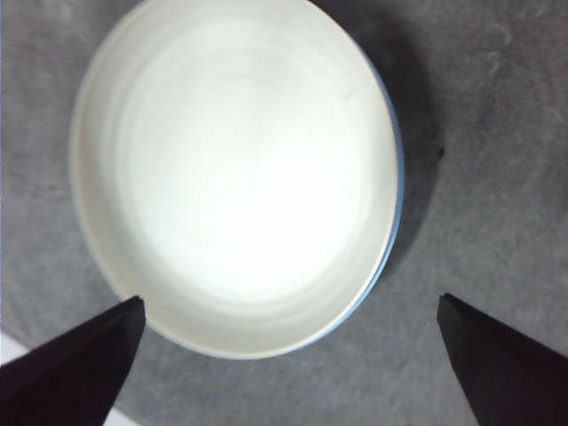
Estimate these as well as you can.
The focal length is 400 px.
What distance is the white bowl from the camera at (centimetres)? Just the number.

24.4

